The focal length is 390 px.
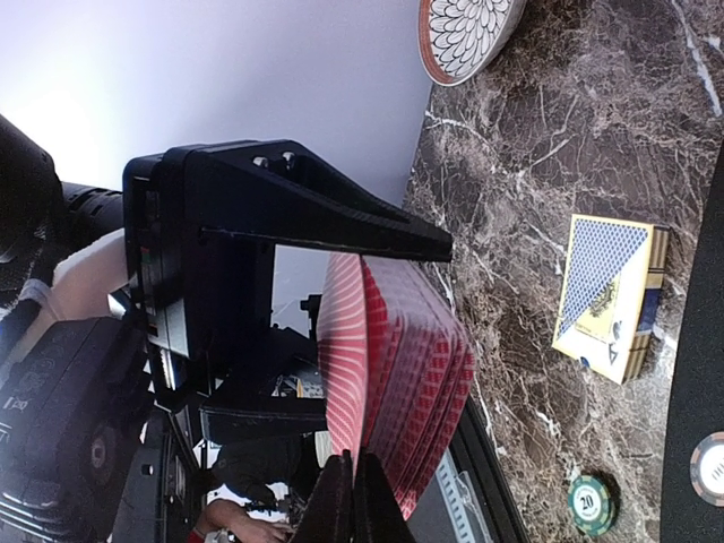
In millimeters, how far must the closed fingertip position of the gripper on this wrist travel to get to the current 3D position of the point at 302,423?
44

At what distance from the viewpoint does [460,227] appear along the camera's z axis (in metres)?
0.40

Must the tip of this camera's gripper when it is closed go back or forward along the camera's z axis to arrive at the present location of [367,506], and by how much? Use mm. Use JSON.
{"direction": "back", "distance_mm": 27}

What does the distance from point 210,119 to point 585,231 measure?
47.7 cm

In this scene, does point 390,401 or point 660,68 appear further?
point 660,68

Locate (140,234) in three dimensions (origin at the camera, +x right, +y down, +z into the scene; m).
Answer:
(-0.066, -0.012, 0.110)

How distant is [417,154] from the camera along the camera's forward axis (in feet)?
1.66

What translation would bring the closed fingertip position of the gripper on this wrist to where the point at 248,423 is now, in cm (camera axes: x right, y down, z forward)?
(-3.8, 0.4, 3.8)

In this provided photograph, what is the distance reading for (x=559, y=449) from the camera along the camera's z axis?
0.785 feet

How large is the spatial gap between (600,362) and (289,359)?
0.18 metres

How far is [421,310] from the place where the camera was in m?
0.08

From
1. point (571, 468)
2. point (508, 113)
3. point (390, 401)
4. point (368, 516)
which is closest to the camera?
point (368, 516)

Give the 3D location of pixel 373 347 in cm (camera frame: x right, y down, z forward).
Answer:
(0.5, 1.7, 8.6)

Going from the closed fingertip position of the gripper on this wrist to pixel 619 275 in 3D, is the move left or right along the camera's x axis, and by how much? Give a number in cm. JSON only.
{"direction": "right", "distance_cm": 14.9}

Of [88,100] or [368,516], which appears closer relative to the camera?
[368,516]

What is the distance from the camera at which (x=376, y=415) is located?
0.09 meters

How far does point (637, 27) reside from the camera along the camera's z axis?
161 mm

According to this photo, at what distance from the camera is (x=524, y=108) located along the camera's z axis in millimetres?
285

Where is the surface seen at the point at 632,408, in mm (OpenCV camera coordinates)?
(169, 82, 181)

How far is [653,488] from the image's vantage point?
153mm

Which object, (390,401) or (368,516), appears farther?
(390,401)

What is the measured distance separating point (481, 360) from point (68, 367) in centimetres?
35.1

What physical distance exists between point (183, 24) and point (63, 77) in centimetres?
19.3

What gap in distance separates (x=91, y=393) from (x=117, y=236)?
2.54 inches

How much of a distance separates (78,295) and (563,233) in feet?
0.93

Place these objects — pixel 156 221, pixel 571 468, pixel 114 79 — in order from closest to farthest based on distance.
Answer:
pixel 156 221 → pixel 571 468 → pixel 114 79

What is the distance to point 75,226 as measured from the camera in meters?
0.13
